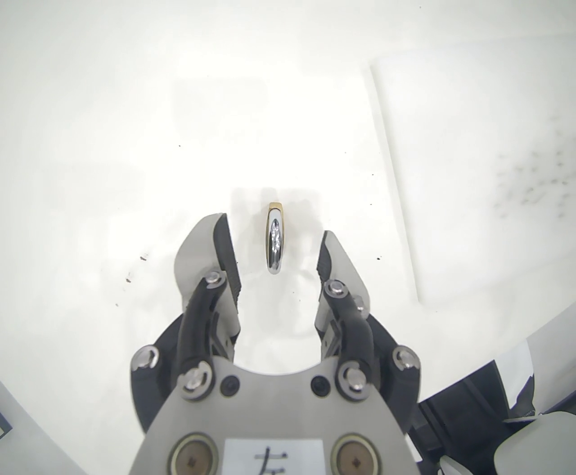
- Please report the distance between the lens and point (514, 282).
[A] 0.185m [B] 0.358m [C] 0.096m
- A
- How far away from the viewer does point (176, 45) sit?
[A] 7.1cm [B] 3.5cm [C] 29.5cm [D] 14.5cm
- D
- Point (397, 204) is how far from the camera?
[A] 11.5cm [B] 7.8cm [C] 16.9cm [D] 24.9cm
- C
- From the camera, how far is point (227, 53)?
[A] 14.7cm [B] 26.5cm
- A
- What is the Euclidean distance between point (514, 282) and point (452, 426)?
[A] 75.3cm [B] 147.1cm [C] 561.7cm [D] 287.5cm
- A
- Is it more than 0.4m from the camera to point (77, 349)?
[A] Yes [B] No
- B
